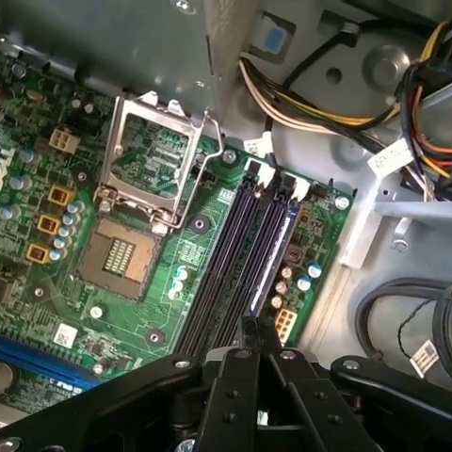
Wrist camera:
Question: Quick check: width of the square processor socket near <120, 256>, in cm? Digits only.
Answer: 4.1

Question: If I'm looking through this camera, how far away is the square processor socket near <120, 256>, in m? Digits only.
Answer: 0.223

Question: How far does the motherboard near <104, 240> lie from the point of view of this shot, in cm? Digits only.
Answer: 22.1

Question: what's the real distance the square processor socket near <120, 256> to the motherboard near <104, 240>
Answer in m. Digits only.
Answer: 0.013

